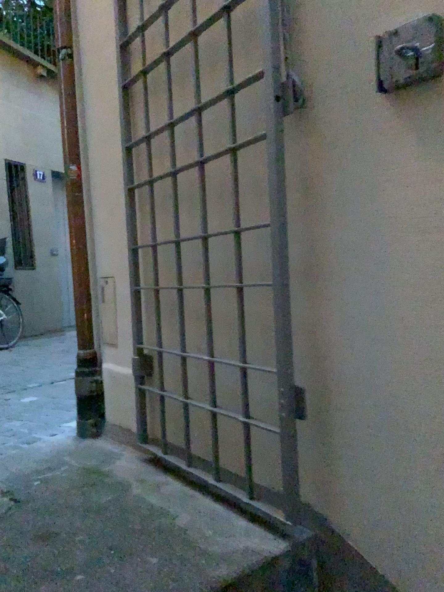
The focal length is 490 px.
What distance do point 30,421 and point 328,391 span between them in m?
1.78

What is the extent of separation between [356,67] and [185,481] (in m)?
1.29

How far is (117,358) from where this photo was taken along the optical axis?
2035 mm

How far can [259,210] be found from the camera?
53.0 inches

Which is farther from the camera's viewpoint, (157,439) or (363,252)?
(157,439)

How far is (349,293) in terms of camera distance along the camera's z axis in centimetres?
114

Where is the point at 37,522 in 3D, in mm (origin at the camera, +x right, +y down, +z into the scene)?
(-514, 651, 1379)

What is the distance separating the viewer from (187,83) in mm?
1562

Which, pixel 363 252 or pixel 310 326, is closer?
pixel 363 252

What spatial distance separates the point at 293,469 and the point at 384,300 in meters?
0.54

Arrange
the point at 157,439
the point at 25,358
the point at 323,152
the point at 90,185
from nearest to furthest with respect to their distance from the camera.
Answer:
the point at 323,152
the point at 157,439
the point at 90,185
the point at 25,358

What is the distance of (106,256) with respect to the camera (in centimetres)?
208

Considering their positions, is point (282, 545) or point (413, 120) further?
point (282, 545)

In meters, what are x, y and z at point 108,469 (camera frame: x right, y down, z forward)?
(-0.40, 0.63, 1.74)

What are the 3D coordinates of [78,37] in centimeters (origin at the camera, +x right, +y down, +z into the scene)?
(-63, -112, 219)

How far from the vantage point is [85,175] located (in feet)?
7.46

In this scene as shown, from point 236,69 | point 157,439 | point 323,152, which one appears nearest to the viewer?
point 323,152

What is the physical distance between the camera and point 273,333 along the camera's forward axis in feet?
4.14

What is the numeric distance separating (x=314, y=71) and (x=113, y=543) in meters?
1.26

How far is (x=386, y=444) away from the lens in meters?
1.09

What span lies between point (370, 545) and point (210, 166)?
1.08 metres

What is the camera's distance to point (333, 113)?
3.75 feet

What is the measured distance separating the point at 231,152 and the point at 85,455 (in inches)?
49.8
